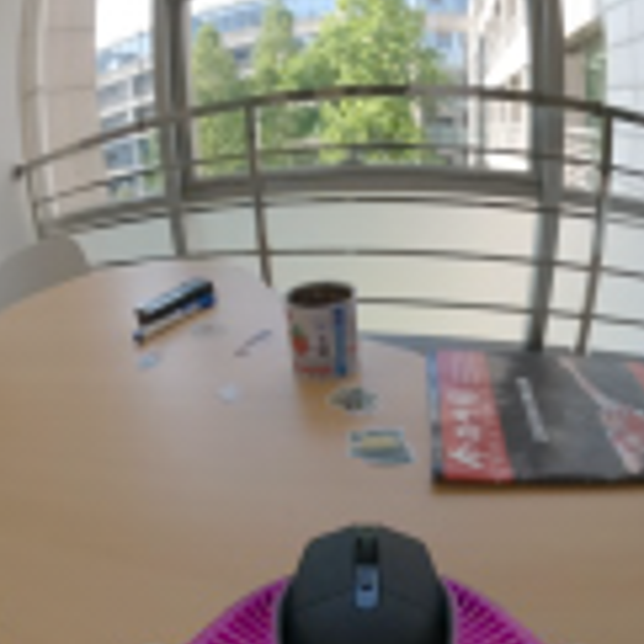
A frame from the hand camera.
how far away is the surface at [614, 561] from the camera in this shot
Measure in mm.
240 mm

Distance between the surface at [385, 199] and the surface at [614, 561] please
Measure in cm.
159.7 cm

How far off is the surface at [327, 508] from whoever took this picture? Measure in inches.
12.7 in

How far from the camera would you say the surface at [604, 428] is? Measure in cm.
36.2 cm

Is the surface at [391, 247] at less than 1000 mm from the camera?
no

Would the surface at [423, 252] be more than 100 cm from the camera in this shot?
yes

